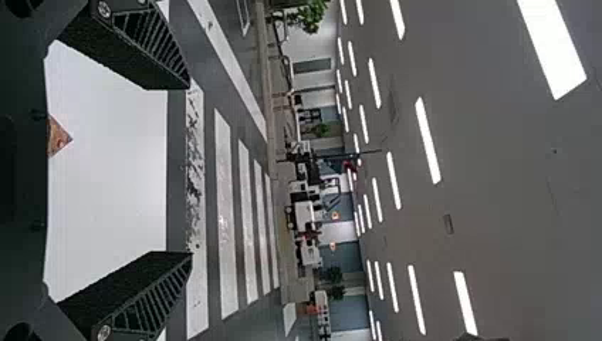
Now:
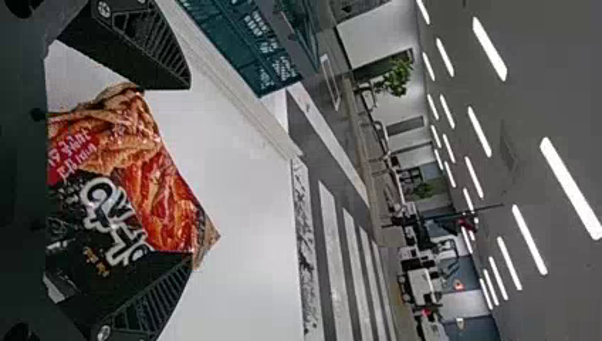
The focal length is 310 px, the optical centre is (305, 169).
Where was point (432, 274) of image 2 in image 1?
[316, 206]
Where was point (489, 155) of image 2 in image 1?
[378, 106]
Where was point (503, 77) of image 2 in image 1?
[400, 36]
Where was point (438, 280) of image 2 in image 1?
[320, 211]
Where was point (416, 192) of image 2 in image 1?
[314, 132]
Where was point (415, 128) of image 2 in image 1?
[322, 70]
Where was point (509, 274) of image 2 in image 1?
[375, 209]
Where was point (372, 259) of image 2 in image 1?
[263, 190]
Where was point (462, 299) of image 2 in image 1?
[337, 227]
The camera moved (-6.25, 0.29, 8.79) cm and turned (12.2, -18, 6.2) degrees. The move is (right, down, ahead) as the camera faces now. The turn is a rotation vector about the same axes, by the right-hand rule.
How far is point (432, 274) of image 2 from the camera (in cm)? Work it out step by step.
Match in image 1: (316, 206)
Lens distortion: small
Corrected for the turn = (316, 206) rotated by (-12.2, 18, -6.2) degrees = (430, 274)
Shift in x = 430 − 432 = -2 px, too small to triangulate
Depth by eye ≈ 899.7 cm
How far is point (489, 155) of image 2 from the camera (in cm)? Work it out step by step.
Match in image 1: (378, 106)
Lens distortion: small
Corrected for the turn = (378, 106) rotated by (-12.2, 18, -6.2) degrees = (485, 155)
Shift in x = 485 − 489 = -4 px, too small to triangulate
Depth by eye ≈ 649.1 cm
